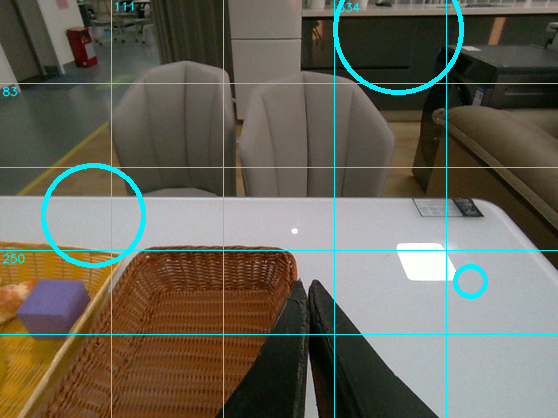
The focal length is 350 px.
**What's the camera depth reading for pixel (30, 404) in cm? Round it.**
35 centimeters

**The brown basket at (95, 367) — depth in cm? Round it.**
39 centimeters

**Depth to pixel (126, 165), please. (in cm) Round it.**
125 centimeters

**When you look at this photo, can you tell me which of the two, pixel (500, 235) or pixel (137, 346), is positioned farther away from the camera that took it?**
pixel (500, 235)

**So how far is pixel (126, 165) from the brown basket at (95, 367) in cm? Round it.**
98 centimeters

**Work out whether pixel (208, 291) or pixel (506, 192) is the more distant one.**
pixel (506, 192)

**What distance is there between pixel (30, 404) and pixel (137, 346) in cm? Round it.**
12 centimeters

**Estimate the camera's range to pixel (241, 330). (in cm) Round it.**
47 centimeters

